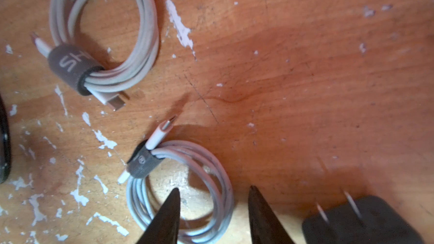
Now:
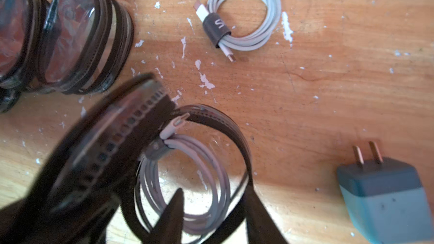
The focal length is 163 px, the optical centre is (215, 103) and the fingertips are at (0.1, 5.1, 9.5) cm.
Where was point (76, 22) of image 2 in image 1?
out of view
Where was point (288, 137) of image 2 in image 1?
[227, 190]
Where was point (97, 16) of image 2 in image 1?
out of view
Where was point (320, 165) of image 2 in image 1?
[281, 218]
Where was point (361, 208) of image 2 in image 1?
out of view
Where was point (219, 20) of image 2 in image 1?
[68, 56]
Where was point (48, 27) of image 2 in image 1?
out of view
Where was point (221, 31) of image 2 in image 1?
[73, 76]
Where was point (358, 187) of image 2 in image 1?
out of view
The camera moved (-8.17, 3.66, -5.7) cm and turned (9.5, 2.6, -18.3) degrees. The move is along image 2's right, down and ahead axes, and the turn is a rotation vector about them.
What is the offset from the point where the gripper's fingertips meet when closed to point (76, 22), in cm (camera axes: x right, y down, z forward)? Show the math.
Match in image 1: out of view, so can't triangulate
Depth by eye ~ 16.3 cm
Right of the camera ~ -13.9 cm
Down from the camera ~ -7.5 cm
Offset = (right, down, depth) - fingertips = (-13.9, -7.5, 16.3) - (0.1, 5.1, 9.5) = (-14.0, -12.6, 6.8) cm
If I closed now, would that point be between the fingertips? no
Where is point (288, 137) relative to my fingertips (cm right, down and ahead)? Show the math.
Match in image 1: (227, 190)
Lens distortion: small
Corrected for the turn = (227, 190) rotated by (-9.5, -2.6, 18.3) degrees = (185, 226)
Shift in x = 185 - 288 = -103 px
Pixels from centre = 185 - 215 = -30 px
Depth = (focal length * move right - pixels from centre * move ahead) / shift = (163 * (-8.17) - (-30) * (-5.7)) / (-103) = (-1331.71 - 171) / (-103) = -1502.71 / (-103) = 14.6 cm
Right of the camera ~ 6.5 cm
Down from the camera ~ 2.9 cm
Offset = (right, down, depth) - fingertips = (6.5, 2.9, 14.6) - (0.1, 5.1, 9.5) = (6.4, -2.2, 5.1) cm
If I closed now, would that point be between the fingertips? no
